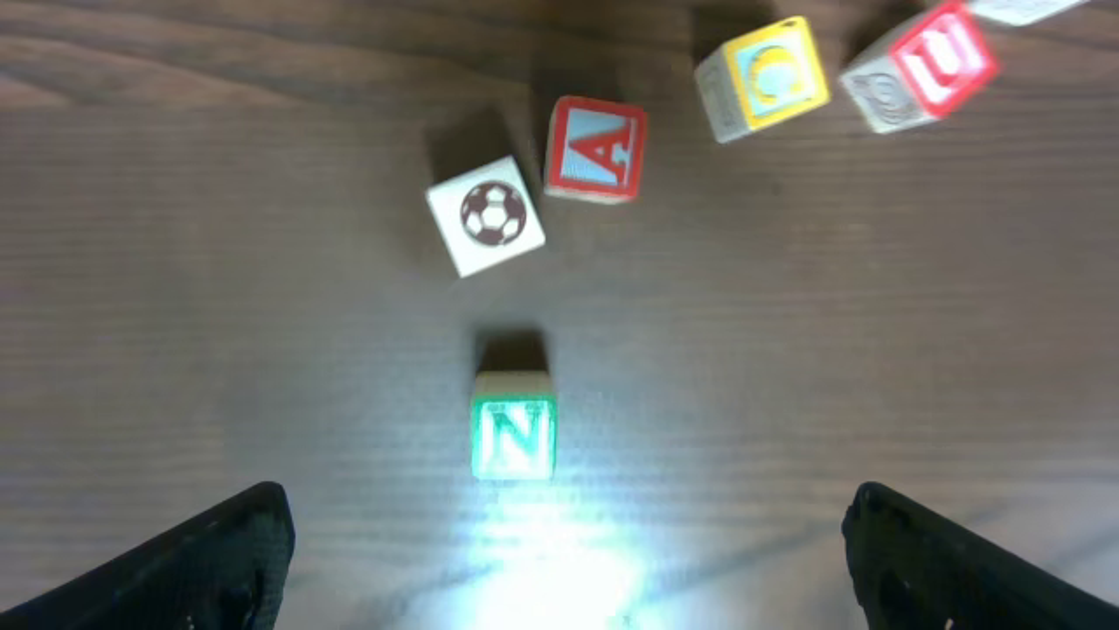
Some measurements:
### If the red-bordered cube at (946, 62) slid steadily leftward across the picture while the pale wooden cube at (479, 202) stayed put, would their side-to-side gap shrink at first?
yes

### Should I tell a person facing the camera to turn to their right from the red-bordered cube at (946, 62) to find the pale wooden cube at (479, 202)?
yes

